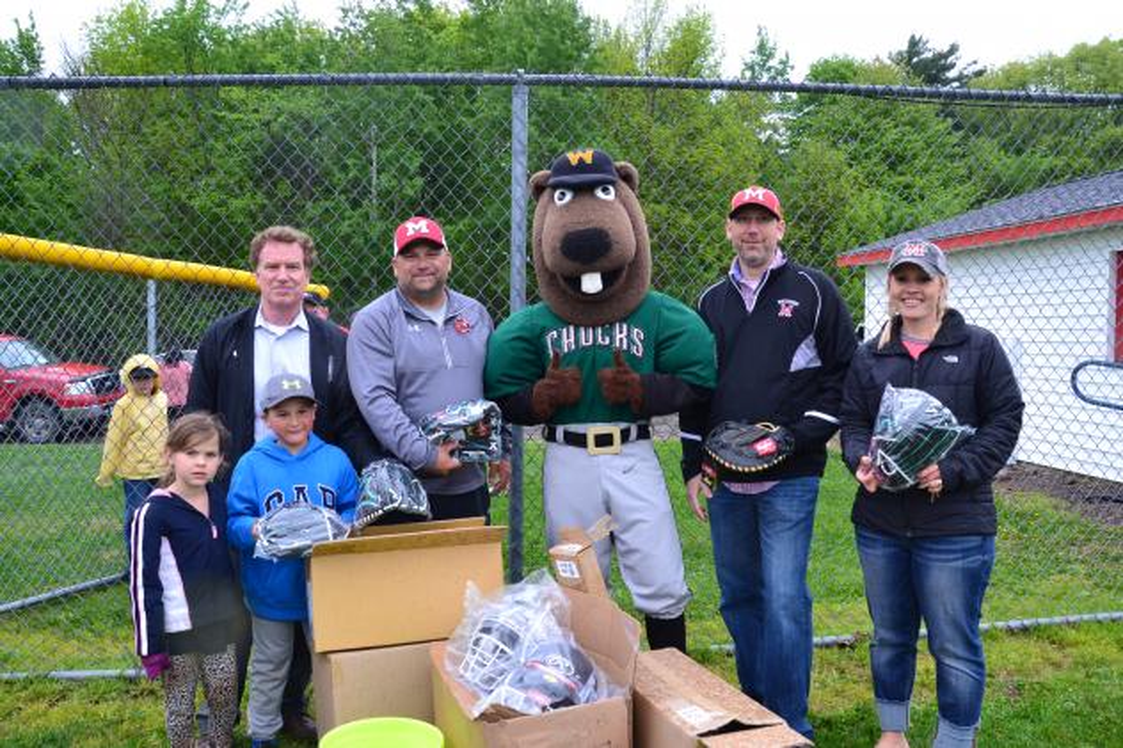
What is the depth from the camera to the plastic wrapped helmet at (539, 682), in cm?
241.8
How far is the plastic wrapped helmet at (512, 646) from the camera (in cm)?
256.1
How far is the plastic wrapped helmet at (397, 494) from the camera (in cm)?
301.8
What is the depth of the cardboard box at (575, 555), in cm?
285.7
